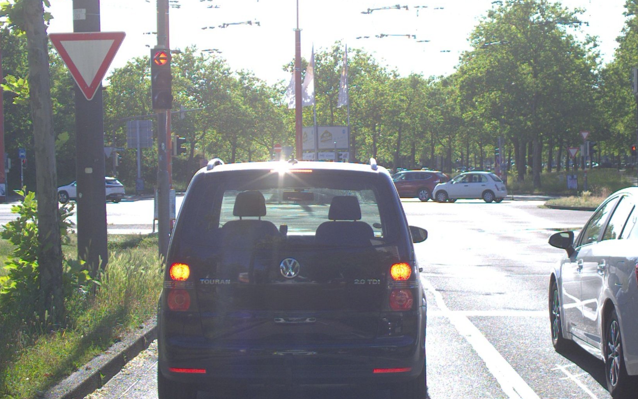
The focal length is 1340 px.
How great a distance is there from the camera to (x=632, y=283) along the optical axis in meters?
8.79

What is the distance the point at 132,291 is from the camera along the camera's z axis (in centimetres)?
1407

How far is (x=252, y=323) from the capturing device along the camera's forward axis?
8.03m

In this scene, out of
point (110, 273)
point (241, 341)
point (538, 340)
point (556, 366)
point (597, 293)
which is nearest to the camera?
point (241, 341)

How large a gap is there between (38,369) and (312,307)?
2.48m

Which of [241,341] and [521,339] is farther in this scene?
[521,339]

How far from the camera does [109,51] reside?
14.5 meters

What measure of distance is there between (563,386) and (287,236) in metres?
2.31

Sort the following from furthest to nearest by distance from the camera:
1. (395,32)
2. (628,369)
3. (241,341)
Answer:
(395,32) > (628,369) > (241,341)

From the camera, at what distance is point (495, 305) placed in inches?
633

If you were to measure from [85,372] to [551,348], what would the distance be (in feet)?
14.8

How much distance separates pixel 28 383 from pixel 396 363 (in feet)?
8.36

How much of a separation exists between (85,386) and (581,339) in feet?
14.3

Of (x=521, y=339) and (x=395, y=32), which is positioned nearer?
(x=521, y=339)

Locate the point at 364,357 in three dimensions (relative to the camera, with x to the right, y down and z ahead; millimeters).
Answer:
(274, 936, 7948)

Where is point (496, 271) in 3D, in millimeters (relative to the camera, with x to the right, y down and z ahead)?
(2946, 1183, 22129)

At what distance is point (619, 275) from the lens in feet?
30.3

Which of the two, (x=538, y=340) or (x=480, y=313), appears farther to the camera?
(x=480, y=313)

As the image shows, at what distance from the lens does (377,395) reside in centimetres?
831

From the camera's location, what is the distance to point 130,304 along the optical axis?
1332cm

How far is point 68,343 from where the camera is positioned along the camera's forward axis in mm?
10857

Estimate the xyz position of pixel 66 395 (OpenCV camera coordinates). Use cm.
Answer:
(-162, 125, 859)

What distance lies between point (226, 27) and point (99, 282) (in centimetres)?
2114
